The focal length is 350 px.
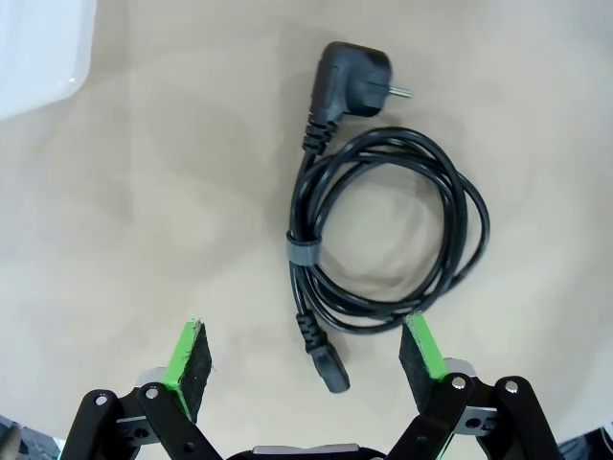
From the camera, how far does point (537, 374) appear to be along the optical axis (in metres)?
0.275

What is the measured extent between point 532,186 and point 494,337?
127mm

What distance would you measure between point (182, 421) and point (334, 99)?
5.83 inches

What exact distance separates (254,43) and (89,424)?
0.188 m

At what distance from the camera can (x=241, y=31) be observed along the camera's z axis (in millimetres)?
167

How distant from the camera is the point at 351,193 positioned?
20.2cm

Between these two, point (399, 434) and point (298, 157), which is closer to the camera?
point (298, 157)

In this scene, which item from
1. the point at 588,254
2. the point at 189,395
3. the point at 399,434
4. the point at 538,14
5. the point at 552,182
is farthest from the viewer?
the point at 399,434

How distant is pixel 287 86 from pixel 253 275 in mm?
116

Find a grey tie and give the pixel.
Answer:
(304, 251)

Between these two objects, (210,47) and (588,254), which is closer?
(210,47)

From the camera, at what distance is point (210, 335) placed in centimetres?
23.3

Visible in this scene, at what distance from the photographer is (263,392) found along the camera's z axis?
254mm

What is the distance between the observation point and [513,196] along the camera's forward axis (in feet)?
0.683

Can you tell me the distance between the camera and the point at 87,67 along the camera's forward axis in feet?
0.527

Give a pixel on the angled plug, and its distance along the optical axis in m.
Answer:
[353,79], 0.153 m

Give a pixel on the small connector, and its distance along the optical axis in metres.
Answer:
[330,368], 0.225 metres

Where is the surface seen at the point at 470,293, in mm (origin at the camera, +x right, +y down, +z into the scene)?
(121, 42, 233)

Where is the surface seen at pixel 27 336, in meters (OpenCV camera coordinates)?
(-0.250, 0.090, 0.231)

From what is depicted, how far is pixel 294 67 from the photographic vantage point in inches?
6.94
